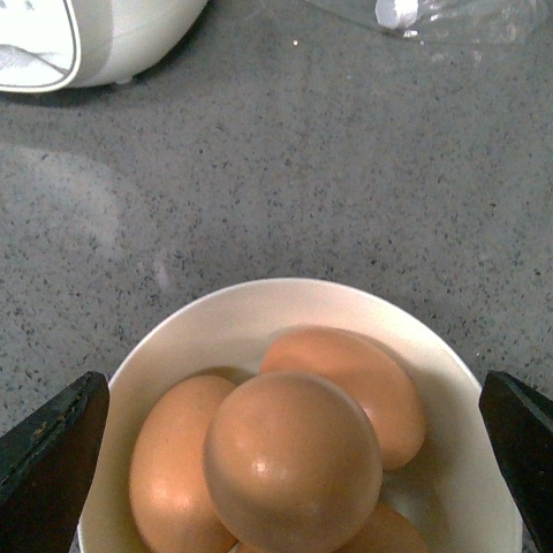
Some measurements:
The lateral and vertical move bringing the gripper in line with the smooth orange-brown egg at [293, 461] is 0.1 centimeters right and 0.5 centimeters down.
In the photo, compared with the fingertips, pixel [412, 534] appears lower.
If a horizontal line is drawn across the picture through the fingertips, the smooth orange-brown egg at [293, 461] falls below it.
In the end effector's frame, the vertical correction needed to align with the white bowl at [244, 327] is 2.2 centimeters down.
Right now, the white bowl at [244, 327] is 5.8 centimeters from the gripper tips.
